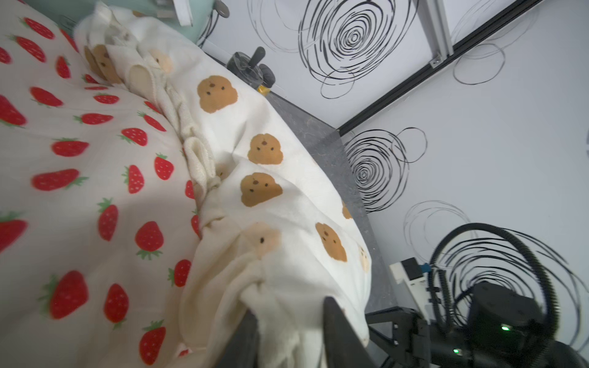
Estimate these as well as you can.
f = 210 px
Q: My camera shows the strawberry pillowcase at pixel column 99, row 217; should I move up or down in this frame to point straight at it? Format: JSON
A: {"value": "up"}
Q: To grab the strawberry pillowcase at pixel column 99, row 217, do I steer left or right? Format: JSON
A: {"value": "left"}
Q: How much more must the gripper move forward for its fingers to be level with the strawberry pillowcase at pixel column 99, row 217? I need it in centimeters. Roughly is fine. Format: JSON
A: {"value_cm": 3}
